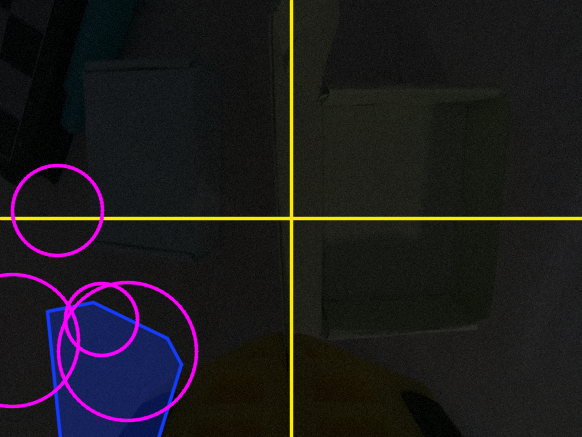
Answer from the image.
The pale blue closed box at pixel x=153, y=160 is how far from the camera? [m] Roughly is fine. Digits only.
0.28
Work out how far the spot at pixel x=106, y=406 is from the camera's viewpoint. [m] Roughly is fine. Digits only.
0.40
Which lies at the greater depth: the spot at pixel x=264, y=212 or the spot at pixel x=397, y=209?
spot at pixel x=264, y=212
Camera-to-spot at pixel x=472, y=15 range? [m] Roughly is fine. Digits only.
0.24
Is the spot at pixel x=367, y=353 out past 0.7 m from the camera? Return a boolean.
false
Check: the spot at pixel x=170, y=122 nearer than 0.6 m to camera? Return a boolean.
true
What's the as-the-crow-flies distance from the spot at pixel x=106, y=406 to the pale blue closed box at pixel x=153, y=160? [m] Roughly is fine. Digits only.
0.30
